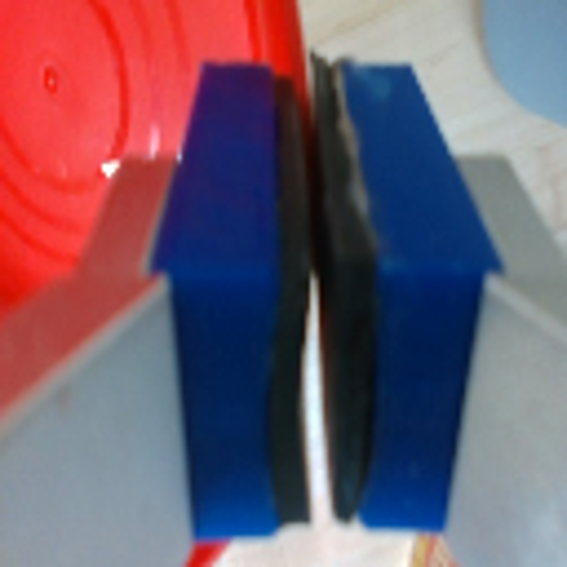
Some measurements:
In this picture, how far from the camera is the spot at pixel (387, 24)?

29.0 centimeters, roughly.

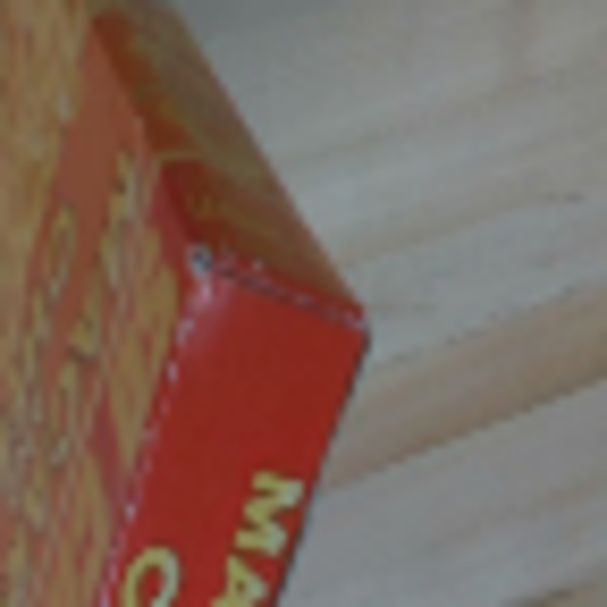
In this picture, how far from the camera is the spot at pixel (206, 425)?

16.6 centimeters, roughly.

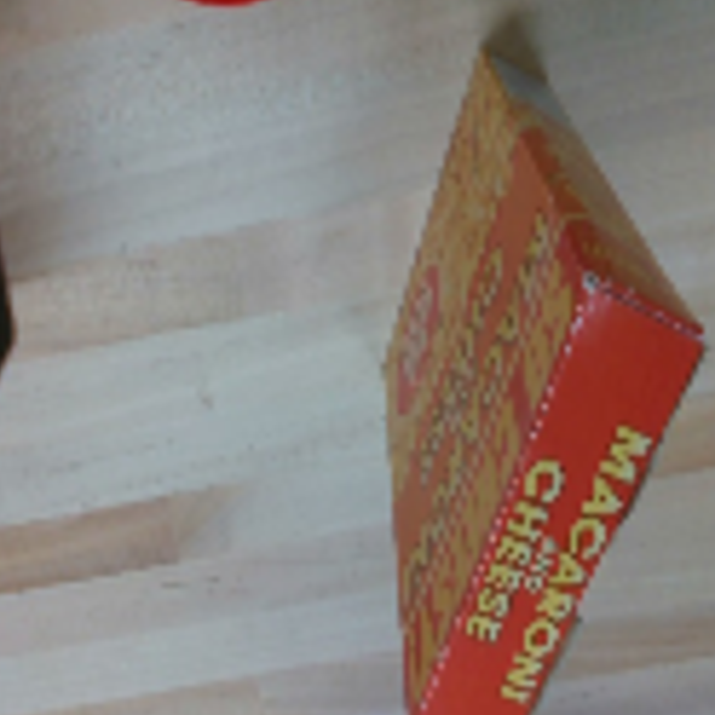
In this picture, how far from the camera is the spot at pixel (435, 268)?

29.9 centimeters, roughly.

